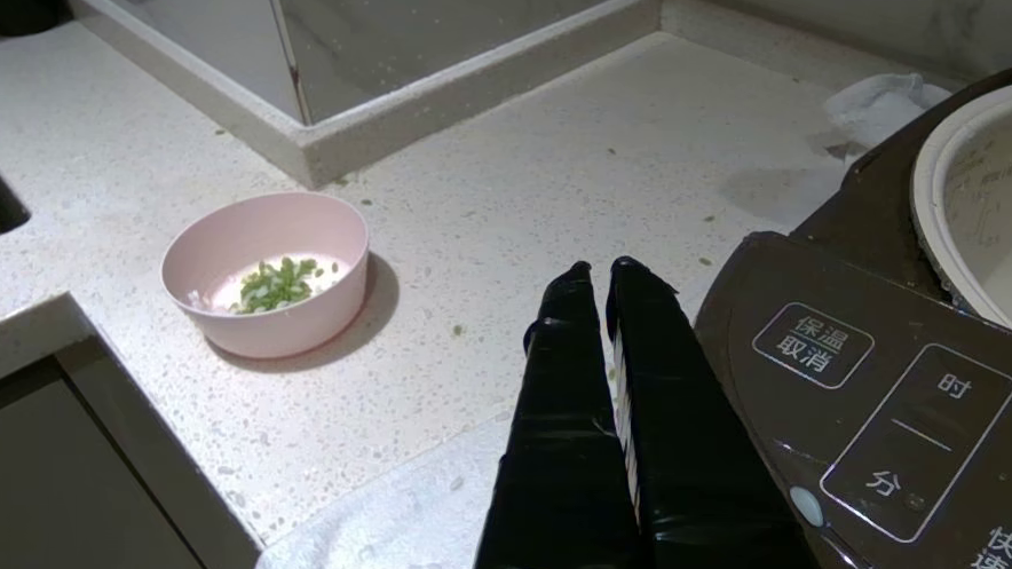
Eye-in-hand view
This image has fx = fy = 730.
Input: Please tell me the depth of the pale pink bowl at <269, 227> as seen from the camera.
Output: 48.1 centimetres
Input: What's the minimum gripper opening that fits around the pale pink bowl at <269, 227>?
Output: 12.3 centimetres
